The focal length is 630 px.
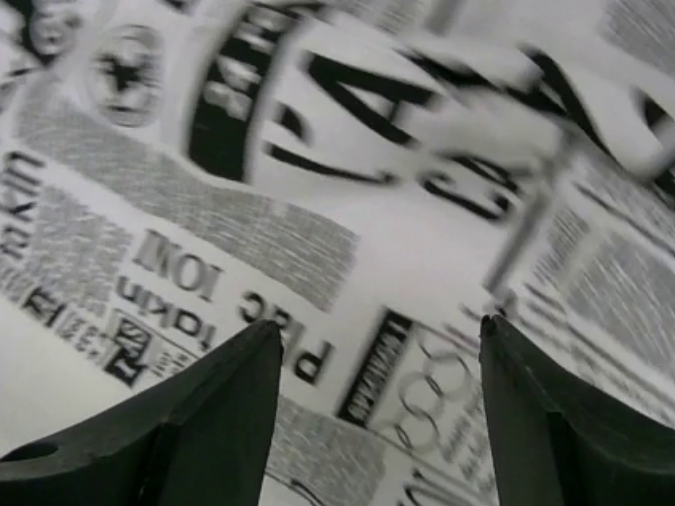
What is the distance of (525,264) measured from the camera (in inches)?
10.06

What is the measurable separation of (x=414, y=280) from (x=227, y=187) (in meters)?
0.095

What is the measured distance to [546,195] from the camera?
0.249m

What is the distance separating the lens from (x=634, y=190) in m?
0.237

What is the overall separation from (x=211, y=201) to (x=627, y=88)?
0.188m

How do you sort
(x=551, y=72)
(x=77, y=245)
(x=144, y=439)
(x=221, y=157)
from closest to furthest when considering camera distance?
1. (x=144, y=439)
2. (x=551, y=72)
3. (x=221, y=157)
4. (x=77, y=245)

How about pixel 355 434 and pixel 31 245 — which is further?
pixel 31 245

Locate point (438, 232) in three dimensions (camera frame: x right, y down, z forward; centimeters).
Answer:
(4.3, -0.9, 26.7)

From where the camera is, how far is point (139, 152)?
0.308m

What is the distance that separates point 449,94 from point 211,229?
5.07 inches

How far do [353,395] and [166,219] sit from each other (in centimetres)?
12.2

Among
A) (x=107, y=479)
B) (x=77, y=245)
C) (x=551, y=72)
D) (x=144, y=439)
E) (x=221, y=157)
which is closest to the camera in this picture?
(x=107, y=479)

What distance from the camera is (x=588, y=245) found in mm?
245

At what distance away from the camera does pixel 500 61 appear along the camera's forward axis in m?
0.241

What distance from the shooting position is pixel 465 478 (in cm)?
27.7

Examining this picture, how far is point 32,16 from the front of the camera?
320mm

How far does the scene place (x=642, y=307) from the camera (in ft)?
0.791

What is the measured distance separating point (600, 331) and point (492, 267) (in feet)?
0.167

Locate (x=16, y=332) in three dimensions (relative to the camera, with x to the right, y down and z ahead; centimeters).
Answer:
(-16.8, 4.2, 35.0)

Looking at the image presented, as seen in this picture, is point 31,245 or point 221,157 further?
point 31,245

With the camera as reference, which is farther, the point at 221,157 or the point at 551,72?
the point at 221,157

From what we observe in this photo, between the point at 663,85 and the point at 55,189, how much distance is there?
286mm

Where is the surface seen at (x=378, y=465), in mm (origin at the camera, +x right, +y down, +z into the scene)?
(19, 98, 290)
